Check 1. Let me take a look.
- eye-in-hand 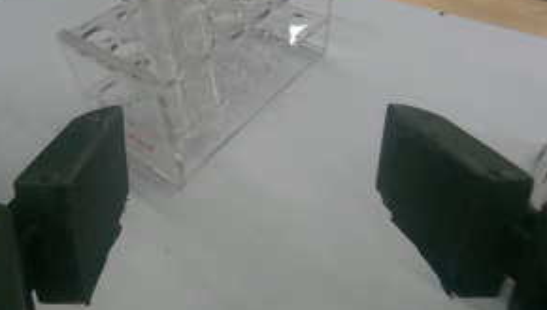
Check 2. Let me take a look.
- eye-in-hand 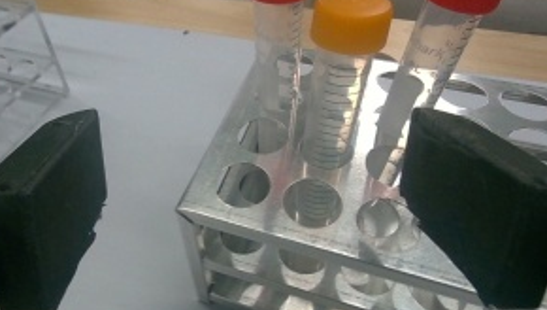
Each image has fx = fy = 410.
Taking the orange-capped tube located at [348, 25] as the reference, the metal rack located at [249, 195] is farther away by 3 centimeters.
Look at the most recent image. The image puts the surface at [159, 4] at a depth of 41 centimeters.
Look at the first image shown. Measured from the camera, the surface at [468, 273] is 8 centimeters away.
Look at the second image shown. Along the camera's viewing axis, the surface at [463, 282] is 12 centimeters out.
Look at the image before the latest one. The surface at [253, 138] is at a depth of 25 centimeters.
